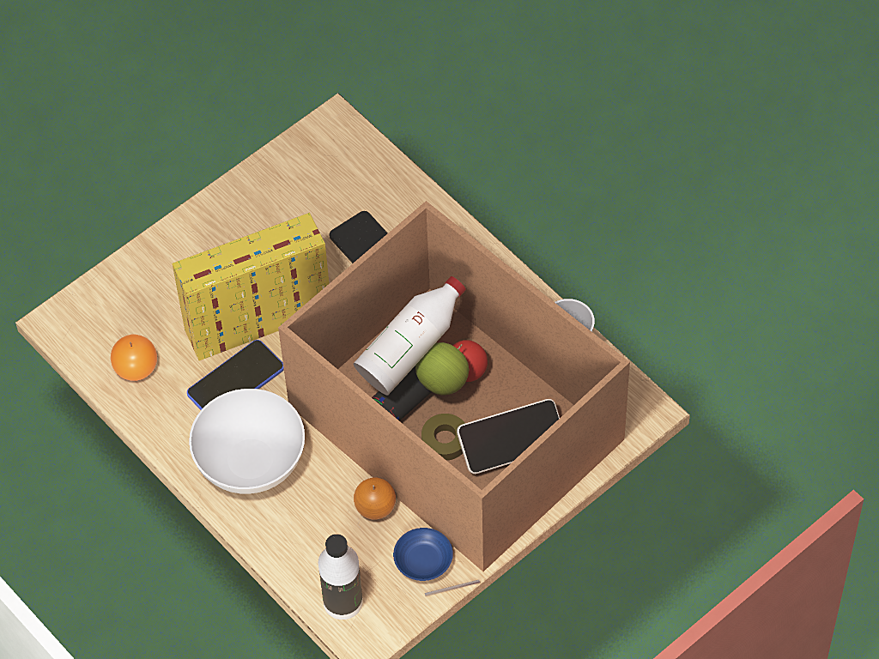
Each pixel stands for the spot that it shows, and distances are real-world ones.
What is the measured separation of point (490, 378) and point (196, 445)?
1.481 ft

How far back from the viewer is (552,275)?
5.006 metres

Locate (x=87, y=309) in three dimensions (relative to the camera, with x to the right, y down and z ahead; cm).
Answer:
(-53.6, -3.1, 419.5)

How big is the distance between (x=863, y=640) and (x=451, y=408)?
95.7cm

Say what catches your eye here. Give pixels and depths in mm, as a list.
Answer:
- bowl (247, 440): 4062 mm
- bottle (340, 578): 3802 mm

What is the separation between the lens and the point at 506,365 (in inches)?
162.27

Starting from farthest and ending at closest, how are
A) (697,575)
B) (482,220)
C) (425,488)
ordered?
(482,220) → (697,575) → (425,488)

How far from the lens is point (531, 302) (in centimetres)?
395.6

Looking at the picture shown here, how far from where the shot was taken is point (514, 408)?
403.0 centimetres

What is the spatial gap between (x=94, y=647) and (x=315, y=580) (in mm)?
817

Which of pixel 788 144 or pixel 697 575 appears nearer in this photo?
pixel 697 575

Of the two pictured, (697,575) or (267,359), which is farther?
(697,575)

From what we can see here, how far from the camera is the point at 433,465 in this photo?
3.813 metres

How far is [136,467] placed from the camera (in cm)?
481.4

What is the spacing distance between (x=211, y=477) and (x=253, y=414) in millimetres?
124

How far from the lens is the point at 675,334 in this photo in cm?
493.4

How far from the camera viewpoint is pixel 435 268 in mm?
4130

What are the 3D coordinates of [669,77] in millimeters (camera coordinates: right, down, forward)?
(438, -478, 5237)
